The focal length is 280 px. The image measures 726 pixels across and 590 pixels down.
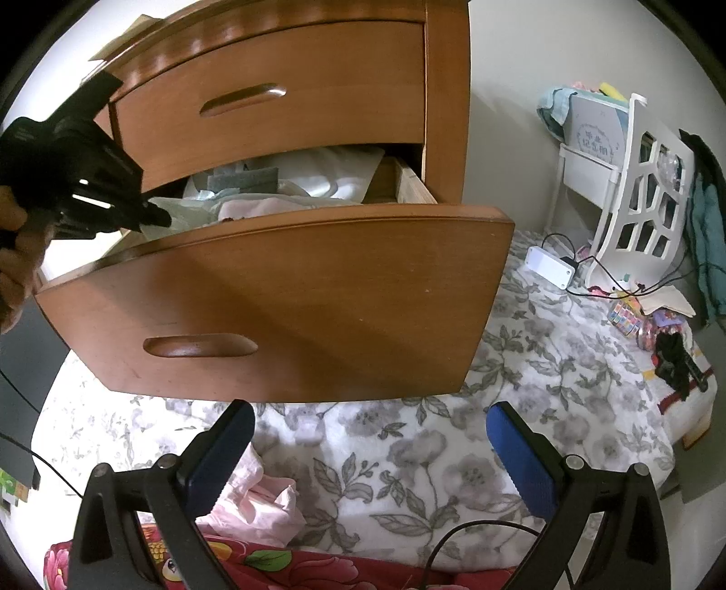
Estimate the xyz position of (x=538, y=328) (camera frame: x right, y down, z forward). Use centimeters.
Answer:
(29.2, 1.5, 41.3)

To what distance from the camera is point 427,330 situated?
15.8 centimetres

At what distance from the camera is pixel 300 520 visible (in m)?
0.216

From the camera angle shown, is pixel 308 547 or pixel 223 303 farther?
pixel 308 547

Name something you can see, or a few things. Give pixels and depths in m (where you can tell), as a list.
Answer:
- white power box [549, 266]: 0.493 m
- red flowered cloth [282, 567]
- drawer [282, 300]: 0.138 m
- floral bedspread [409, 463]: 0.280 m
- pink cloth [259, 499]: 0.215 m
- white shelf rack [635, 191]

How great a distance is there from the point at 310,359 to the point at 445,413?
22.0cm

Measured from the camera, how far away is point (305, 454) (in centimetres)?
29.0

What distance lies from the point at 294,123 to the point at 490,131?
53.3 centimetres

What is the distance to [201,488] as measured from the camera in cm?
6.0

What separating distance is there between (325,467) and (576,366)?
1.308ft

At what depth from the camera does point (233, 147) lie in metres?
0.237

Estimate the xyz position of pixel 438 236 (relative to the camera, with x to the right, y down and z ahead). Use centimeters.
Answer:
(3.1, -3.7, 11.8)

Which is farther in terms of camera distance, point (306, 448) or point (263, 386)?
point (306, 448)

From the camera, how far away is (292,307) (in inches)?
5.58

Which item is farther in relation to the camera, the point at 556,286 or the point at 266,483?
the point at 556,286

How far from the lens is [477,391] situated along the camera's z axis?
13.43 inches

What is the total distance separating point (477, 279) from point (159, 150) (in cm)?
36.8

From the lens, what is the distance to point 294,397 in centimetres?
20.4
